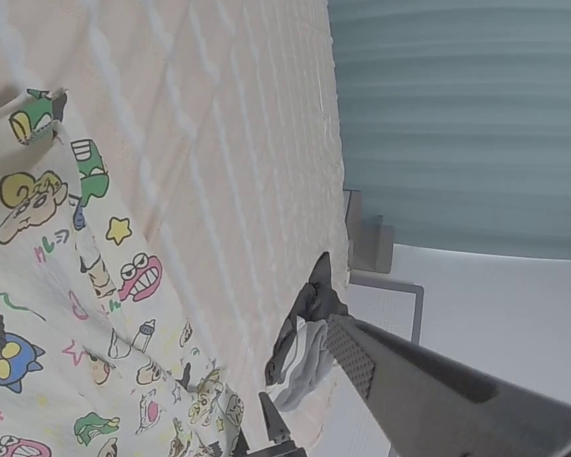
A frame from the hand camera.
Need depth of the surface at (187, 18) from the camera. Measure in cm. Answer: 30.5 centimetres.
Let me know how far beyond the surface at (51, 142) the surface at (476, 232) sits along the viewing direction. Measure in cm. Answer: 188.9 centimetres.
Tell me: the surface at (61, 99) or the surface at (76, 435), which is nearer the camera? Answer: The surface at (61, 99).
